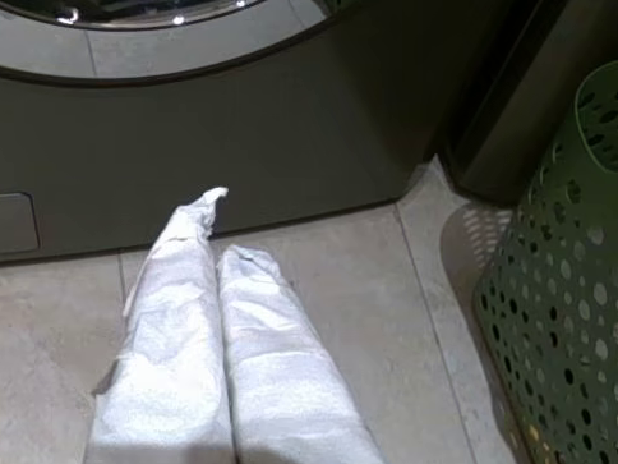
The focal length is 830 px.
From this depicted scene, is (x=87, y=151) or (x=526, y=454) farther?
(x=526, y=454)

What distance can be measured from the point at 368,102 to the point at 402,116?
62mm

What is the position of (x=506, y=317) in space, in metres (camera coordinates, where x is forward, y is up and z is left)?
(0.942, -0.094, -0.204)

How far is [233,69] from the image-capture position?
758 mm

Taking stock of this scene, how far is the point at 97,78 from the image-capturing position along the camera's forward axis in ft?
2.29

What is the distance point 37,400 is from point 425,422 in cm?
43.5

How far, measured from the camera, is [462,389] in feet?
3.22

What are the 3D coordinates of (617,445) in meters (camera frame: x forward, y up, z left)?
(0.771, -0.187, -0.262)

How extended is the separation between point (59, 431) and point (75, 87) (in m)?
0.39

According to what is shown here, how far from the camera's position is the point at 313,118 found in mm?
869

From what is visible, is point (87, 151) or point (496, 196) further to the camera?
point (496, 196)

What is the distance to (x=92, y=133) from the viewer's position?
776 millimetres

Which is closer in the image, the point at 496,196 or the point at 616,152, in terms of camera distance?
the point at 616,152

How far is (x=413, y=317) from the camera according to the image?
3.346 ft

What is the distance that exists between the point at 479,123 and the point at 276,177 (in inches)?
9.74

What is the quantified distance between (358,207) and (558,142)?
32.0 cm

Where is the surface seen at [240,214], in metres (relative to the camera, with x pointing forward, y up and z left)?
(0.982, 0.021, 0.083)

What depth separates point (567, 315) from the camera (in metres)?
0.82

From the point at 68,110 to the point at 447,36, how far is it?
36.0 centimetres

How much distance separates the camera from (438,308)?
1.03 metres

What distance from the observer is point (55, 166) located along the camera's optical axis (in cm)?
80.3
